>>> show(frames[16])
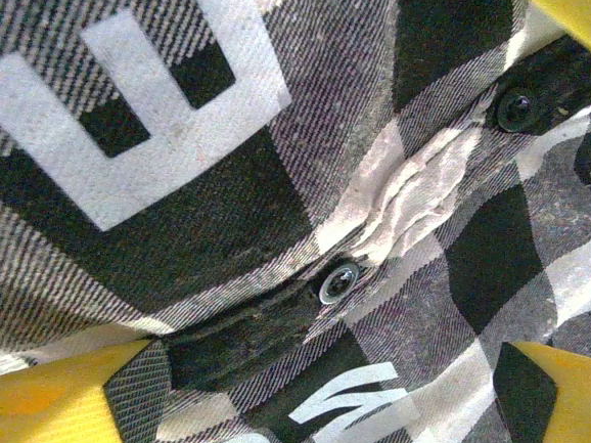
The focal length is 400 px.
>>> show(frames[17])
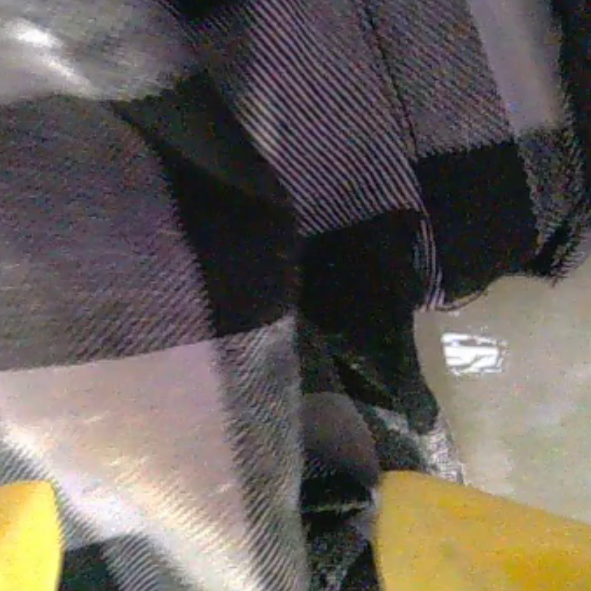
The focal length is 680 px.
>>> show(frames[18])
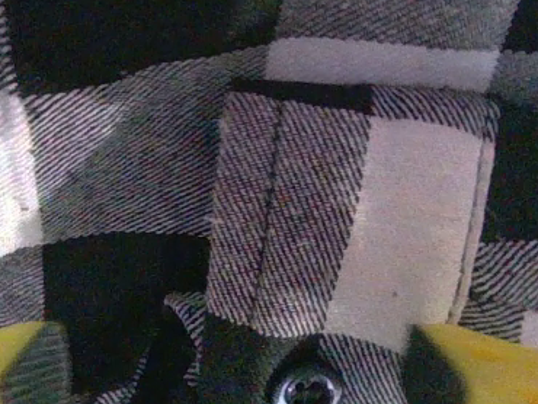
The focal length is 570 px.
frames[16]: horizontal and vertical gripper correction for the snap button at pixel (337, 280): 1mm to the right, then 10mm up
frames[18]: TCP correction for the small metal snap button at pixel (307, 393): 13mm to the right, then 11mm down
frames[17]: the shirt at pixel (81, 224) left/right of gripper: left
